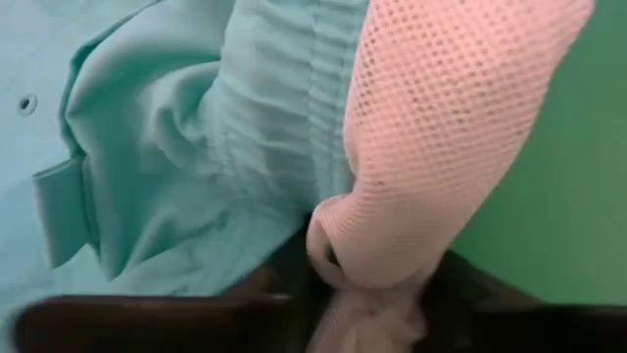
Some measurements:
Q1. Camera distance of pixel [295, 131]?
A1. Along the camera's viewing axis, pixel [295, 131] is 9.6 centimetres out.

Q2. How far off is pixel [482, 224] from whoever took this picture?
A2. From the lens, pixel [482, 224] is about 12.9 centimetres away.

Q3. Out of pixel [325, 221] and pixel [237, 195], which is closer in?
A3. Between pixel [237, 195] and pixel [325, 221], the nearer to the camera turns out to be pixel [325, 221].

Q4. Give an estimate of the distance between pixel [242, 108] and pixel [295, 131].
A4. The distance separating pixel [242, 108] and pixel [295, 131] is roughly 1.9 centimetres.

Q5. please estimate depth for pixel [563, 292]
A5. Pixel [563, 292] appears at a camera distance of 11.5 centimetres.

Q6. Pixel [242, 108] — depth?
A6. Pixel [242, 108] has a depth from the camera of 10.0 centimetres.

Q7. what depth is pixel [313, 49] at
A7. From the lens, pixel [313, 49] is about 8.6 centimetres away.

